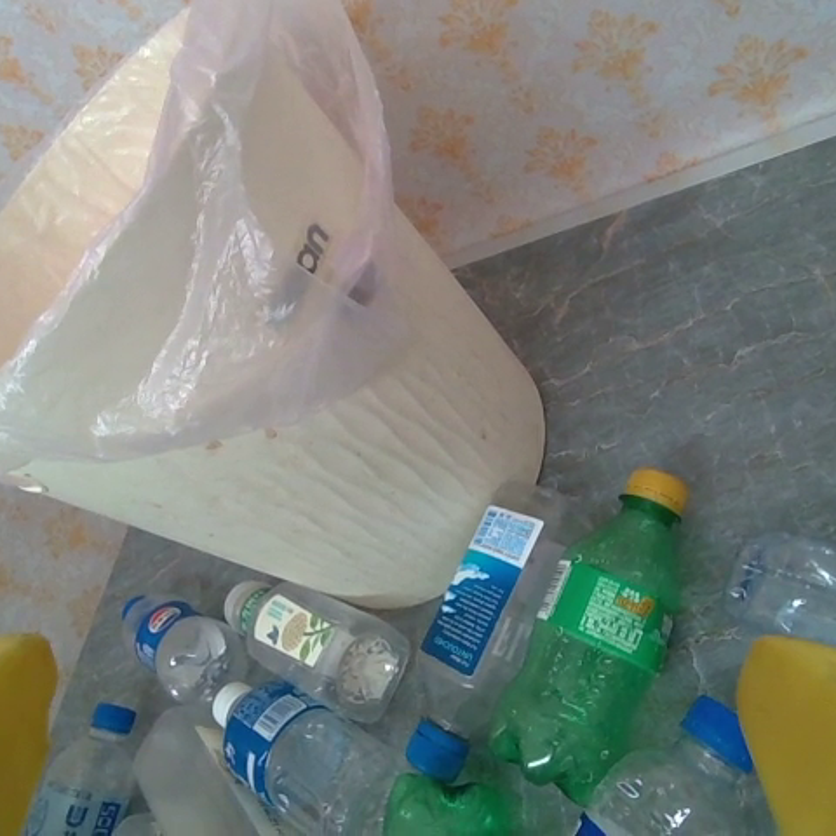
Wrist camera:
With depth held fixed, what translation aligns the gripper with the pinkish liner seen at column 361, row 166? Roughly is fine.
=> 2 centimeters left and 4 centimeters up.
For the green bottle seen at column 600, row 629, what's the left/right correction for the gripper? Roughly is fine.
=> 9 centimeters right.
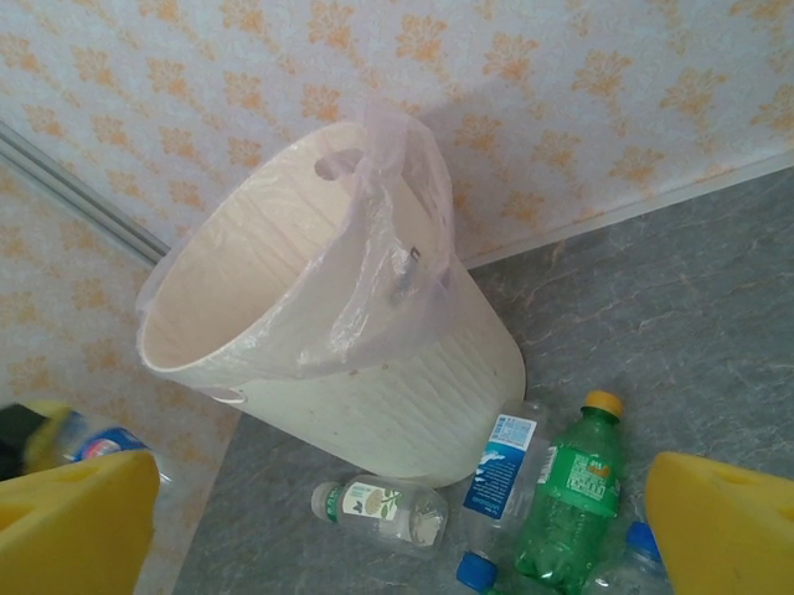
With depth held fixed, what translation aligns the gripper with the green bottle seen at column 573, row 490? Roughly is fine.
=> 13 centimeters right and 22 centimeters down.
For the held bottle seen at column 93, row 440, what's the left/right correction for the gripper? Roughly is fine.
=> 26 centimeters left.
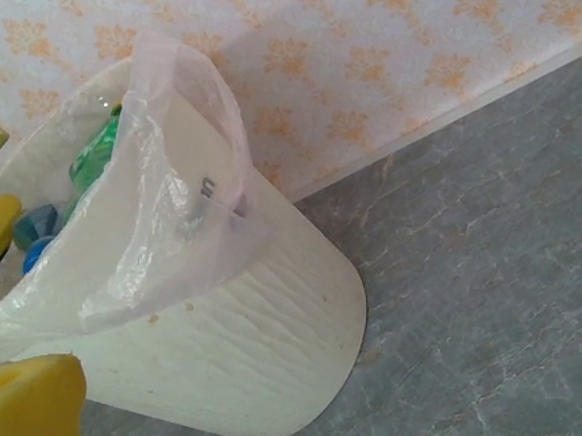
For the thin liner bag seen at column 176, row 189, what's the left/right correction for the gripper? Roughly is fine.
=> 11 centimeters left.
